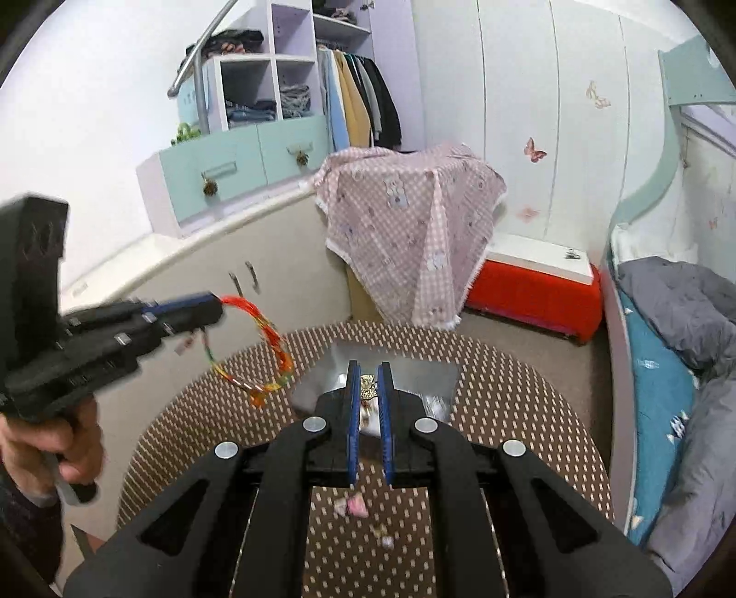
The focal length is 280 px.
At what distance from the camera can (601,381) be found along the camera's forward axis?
953mm

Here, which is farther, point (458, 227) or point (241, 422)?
point (458, 227)

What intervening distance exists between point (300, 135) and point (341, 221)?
0.390m

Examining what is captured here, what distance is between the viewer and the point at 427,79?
115.8cm

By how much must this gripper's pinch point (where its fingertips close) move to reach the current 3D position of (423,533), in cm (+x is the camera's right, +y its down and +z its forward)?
(4.8, 16.5, 5.1)

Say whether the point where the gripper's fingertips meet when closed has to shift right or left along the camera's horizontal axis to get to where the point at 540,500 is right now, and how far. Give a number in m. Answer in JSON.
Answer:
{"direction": "right", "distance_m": 0.039}

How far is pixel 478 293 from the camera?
135.0 centimetres

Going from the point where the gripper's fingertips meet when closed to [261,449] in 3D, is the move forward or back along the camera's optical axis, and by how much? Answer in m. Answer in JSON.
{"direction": "back", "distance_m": 0.063}

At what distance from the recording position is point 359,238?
1.096m

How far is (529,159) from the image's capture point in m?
1.141

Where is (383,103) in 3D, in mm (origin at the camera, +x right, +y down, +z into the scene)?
(82, -979, 1171)

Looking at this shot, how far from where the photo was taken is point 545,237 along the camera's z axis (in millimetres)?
1302

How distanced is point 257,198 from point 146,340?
0.925 metres

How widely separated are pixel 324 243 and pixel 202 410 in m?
0.901

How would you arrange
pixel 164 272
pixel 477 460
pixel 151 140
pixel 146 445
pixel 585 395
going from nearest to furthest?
1. pixel 477 460
2. pixel 146 445
3. pixel 164 272
4. pixel 151 140
5. pixel 585 395

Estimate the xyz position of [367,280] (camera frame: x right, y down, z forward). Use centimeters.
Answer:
(0.2, -8.0, 116.0)

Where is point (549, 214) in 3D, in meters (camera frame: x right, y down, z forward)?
(0.962, -0.450, 1.231)

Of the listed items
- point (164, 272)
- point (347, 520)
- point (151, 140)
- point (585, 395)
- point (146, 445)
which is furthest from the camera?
point (585, 395)

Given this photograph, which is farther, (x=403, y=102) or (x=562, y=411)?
(x=403, y=102)

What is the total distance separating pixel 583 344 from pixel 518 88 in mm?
1339

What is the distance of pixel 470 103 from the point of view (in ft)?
3.727

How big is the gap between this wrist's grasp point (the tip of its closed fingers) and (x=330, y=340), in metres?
0.279

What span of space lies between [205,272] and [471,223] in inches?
40.62

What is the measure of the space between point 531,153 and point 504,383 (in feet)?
4.414

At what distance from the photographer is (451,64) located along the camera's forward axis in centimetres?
104.5

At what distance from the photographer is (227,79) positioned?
2.413ft

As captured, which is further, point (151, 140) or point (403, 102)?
point (403, 102)
